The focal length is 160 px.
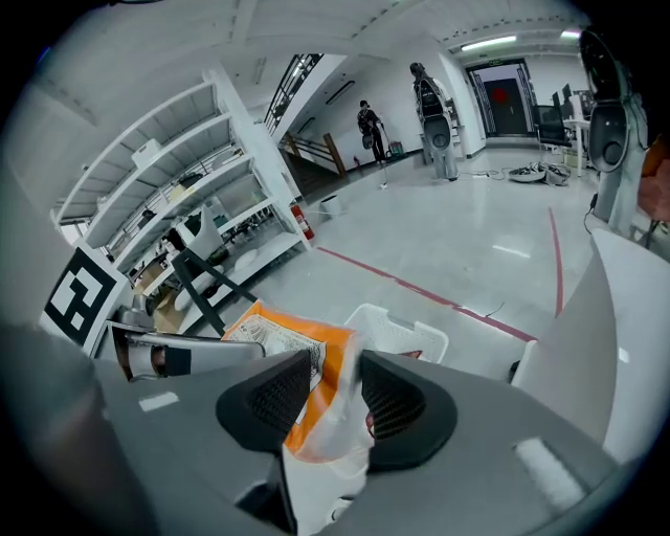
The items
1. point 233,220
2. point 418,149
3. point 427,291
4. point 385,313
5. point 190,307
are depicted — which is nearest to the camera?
point 385,313

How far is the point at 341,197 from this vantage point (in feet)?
7.041

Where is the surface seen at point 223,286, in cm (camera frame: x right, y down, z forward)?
(-106.5, 13.2, 132.8)

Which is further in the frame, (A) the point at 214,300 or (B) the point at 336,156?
(B) the point at 336,156

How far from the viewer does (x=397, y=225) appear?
1.204 m

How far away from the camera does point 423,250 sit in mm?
847

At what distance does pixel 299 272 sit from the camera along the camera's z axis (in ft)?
4.139

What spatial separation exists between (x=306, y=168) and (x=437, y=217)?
176.28 inches

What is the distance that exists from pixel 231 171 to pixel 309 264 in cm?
105.2

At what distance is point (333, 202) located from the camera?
194.0cm

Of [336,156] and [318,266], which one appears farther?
[336,156]

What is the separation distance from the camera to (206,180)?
35.71 inches

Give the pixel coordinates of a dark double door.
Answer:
[506,101]

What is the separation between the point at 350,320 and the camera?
0.440 m

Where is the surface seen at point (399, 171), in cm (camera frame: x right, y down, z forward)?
(121.4, -191.5, 257.1)

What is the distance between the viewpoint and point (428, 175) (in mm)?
2094

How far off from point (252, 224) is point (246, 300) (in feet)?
7.510

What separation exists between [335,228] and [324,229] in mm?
188
